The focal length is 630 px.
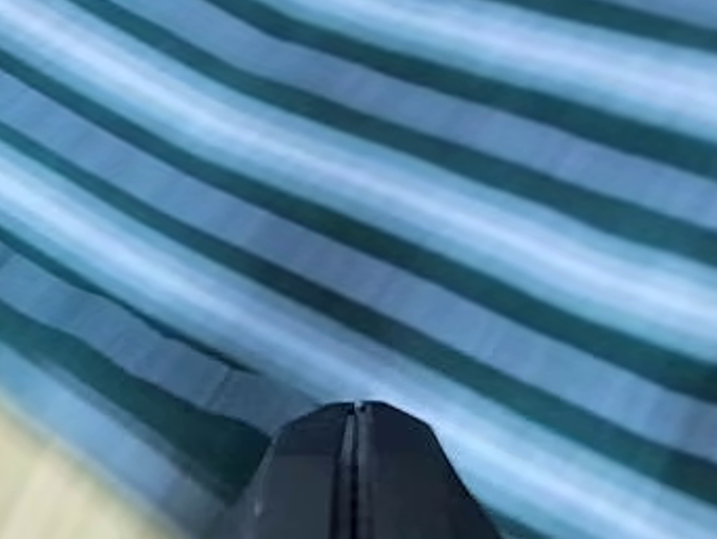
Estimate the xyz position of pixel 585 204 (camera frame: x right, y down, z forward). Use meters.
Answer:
(0.051, -0.014, 0.148)

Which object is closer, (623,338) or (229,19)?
(623,338)

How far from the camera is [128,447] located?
139 mm

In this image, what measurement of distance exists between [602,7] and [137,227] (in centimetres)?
12.7

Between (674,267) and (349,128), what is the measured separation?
0.268 feet

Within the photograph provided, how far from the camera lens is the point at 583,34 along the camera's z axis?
16.5cm

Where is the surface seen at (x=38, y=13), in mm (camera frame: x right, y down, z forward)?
(-93, -73, 193)

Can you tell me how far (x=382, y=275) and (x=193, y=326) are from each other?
0.151ft

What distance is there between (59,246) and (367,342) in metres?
0.09

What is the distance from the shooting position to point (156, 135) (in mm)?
172

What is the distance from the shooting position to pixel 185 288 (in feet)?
0.50

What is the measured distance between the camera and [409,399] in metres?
0.14

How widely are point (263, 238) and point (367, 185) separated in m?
0.03

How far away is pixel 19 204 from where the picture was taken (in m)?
0.17

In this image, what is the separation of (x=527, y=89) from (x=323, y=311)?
0.07m

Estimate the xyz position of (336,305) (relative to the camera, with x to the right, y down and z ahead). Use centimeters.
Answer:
(-0.5, 0.8, 14.5)

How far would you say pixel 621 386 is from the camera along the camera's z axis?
0.430 feet

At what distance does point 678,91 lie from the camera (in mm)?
154

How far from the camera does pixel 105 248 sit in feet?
0.53
